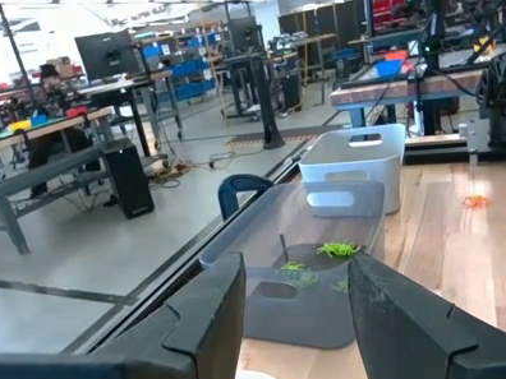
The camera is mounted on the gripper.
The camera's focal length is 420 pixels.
Straight-line distance, gripper fingertips to the green spider at column 335, row 249, in centimeters? Roughly is fine.
38
